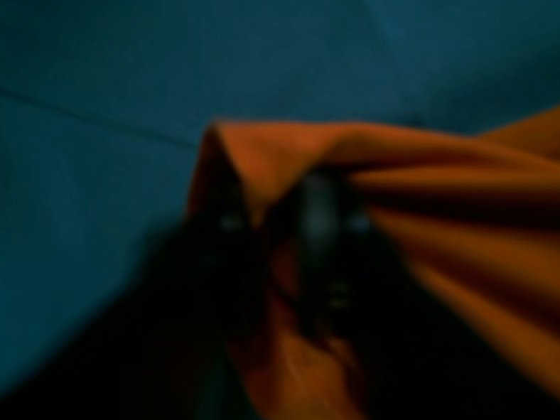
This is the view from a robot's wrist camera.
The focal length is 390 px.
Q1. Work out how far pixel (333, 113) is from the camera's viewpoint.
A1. About 12.2 centimetres.

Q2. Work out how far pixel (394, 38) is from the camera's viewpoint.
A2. About 11.5 centimetres.

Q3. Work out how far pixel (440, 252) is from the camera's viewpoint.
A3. About 10.3 centimetres.

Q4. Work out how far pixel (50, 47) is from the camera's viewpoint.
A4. About 14.4 centimetres.

